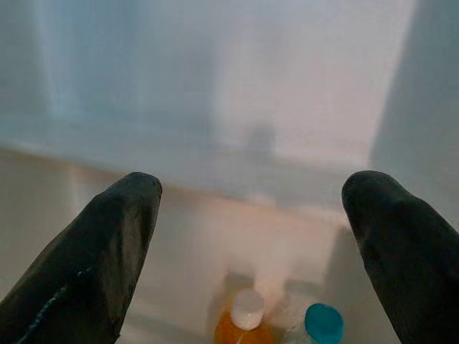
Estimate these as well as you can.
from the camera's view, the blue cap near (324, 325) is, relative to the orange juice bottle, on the right.
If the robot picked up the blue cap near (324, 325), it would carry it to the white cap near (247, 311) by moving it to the left in the frame.
